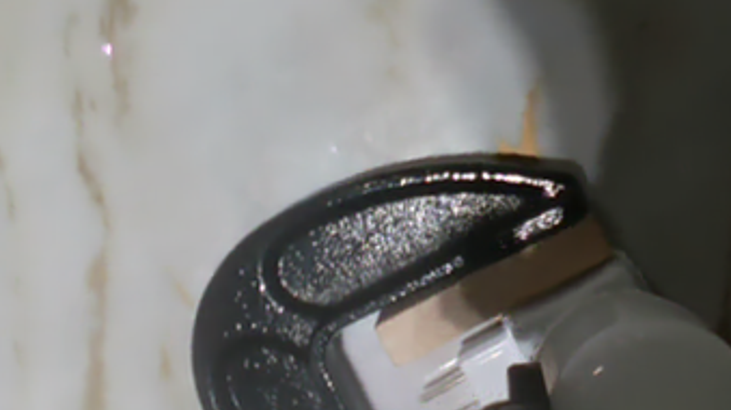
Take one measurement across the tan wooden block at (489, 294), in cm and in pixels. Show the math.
Real size ~ 7.5 cm
Edges: (386, 345), (605, 237)
Size in the image = sqrt((605 - 386)**2 + (345 - 237)**2) = 244 px
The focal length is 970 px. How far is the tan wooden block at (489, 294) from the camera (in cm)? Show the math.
Depth = focal length * real size / size in the image = 970 * 7.5 / 244 = 29.8 cm
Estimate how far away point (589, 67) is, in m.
0.322
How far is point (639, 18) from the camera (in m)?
0.322
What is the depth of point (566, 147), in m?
0.323
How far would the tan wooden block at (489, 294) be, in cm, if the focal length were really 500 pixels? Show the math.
Depth = focal length * real size / size in the image = 500 * 7.5 / 244 = 15.4 cm
